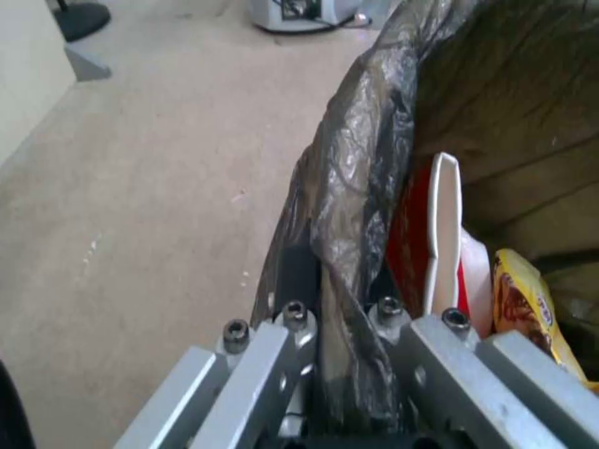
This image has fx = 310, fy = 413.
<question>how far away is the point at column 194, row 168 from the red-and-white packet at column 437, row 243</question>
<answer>about 82.5 centimetres</answer>
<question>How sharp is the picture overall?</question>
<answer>Somewhat soft and grainy</answer>
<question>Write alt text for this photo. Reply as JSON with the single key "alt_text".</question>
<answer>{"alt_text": "A metal gripper at the edge of a dark plastic bag with wrappers inside"}</answer>
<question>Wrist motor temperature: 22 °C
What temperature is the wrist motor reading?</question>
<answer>The wrist motor is reading 22 °C.</answer>
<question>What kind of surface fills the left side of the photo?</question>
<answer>A beige floor</answer>
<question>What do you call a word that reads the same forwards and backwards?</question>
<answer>A palindrome</answer>
